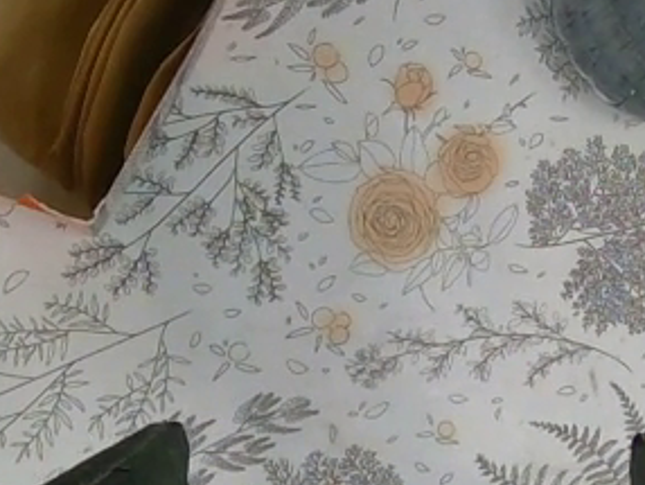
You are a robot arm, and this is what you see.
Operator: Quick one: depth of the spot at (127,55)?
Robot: 28.1 centimetres from the camera.
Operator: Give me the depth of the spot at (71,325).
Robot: That's 34.8 centimetres.
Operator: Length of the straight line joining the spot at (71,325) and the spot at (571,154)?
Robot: roughly 22.3 centimetres
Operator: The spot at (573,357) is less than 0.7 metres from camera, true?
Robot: yes
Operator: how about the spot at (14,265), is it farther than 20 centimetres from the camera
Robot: yes
